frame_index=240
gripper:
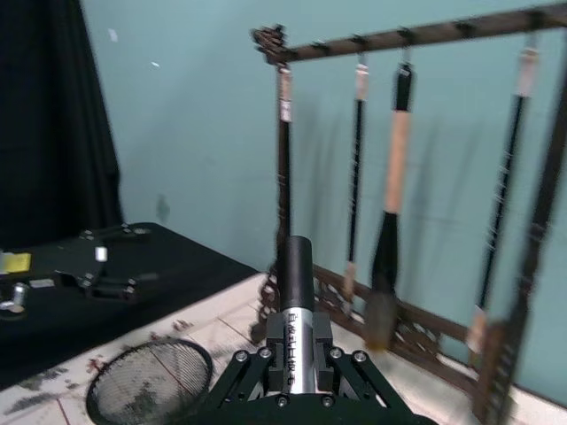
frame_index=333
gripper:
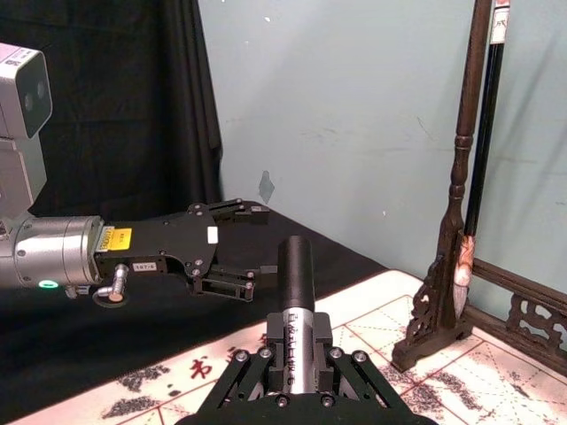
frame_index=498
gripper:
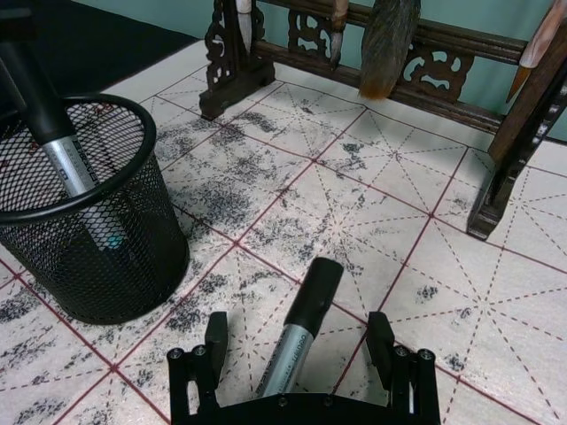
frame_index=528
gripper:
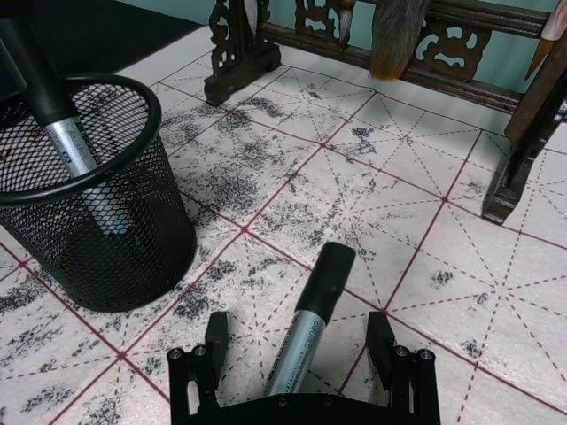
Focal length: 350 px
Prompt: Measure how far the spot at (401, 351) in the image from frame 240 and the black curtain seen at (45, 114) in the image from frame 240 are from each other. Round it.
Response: I get 0.96 meters.

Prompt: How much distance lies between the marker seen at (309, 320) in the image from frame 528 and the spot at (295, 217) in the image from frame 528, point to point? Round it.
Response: Somewhere around 0.08 meters.

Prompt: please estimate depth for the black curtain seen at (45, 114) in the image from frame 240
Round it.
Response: Close to 0.87 meters.

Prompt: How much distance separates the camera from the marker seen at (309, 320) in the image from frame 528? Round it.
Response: Somewhere near 0.17 meters.

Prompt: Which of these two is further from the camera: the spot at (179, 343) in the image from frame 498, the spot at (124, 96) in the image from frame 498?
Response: The spot at (124, 96) in the image from frame 498 is farther.

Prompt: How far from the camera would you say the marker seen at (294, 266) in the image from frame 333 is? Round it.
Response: I'd estimate 0.17 meters.

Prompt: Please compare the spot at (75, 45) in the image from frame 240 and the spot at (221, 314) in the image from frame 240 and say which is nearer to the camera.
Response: The spot at (221, 314) in the image from frame 240 is closer to the camera.

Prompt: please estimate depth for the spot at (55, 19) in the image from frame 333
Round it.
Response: Maybe 0.70 meters.

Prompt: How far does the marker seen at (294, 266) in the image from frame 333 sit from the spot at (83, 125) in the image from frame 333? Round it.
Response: approx 0.77 meters

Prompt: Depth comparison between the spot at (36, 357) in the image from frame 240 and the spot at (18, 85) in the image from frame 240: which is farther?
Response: Looks like the spot at (18, 85) in the image from frame 240.

